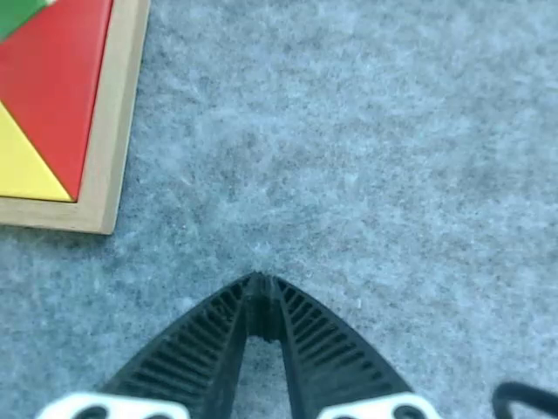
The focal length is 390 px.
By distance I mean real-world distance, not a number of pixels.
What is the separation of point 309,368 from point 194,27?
125 mm

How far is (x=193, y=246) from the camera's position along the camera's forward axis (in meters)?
0.135

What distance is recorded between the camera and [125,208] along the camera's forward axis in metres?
0.139

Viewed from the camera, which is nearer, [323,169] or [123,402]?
[123,402]

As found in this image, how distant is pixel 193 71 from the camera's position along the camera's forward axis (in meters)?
0.144

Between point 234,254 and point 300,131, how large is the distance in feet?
0.158

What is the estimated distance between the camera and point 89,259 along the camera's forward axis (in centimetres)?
13.7

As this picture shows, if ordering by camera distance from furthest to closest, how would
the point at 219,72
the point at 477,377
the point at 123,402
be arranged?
1. the point at 219,72
2. the point at 477,377
3. the point at 123,402

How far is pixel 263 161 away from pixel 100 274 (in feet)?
0.224

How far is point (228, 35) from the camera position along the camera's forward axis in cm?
14.5

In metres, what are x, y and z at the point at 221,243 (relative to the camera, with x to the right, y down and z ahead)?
(-0.023, 0.011, 0.134)

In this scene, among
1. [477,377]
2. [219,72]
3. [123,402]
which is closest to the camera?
[123,402]

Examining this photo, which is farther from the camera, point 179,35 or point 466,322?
point 179,35

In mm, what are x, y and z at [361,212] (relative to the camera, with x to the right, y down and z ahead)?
(24, 1, 132)

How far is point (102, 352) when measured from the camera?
0.131m

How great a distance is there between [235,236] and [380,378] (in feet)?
0.222

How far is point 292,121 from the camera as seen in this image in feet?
0.452

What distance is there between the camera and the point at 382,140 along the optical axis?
13.4 cm

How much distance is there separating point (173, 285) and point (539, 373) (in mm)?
120

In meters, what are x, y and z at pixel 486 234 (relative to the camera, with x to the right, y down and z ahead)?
(0.064, 0.008, 0.128)

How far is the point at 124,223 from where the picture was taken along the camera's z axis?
13.8 cm

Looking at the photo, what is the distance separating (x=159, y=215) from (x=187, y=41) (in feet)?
0.214
